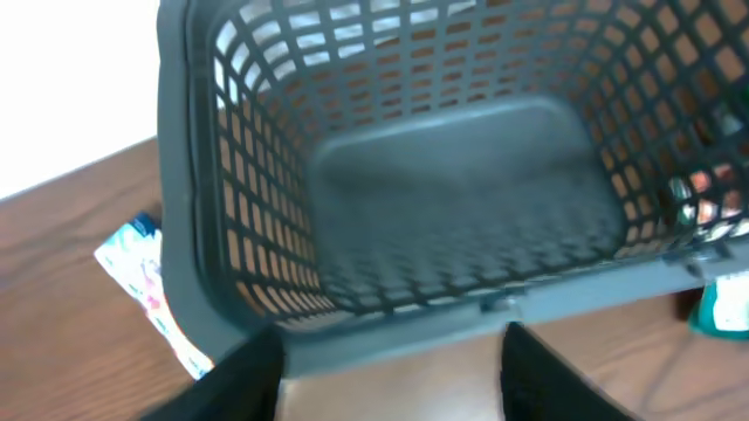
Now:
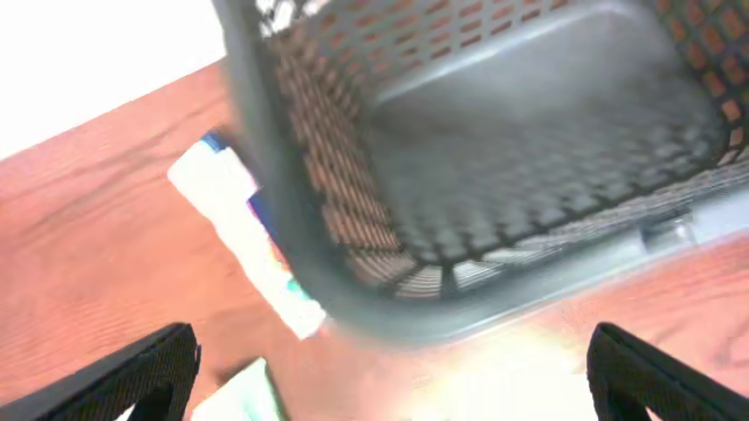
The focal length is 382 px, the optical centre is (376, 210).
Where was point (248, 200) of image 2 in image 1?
hidden
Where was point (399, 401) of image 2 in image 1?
out of view
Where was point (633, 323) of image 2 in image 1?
hidden
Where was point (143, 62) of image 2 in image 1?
[69, 143]
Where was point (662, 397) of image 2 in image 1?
on the gripper
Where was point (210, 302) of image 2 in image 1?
[134, 398]
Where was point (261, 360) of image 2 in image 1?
out of view
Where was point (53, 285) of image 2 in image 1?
out of view
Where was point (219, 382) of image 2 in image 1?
out of view
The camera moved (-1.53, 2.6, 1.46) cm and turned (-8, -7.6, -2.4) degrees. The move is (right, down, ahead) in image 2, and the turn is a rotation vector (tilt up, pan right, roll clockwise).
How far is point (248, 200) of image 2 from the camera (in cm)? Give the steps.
Match in image 1: hidden, so can't triangulate
Estimated depth ≈ 43.6 cm
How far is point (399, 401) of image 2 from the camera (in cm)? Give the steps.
Match in image 1: out of view, so can't triangulate
Estimated depth ≈ 42.4 cm
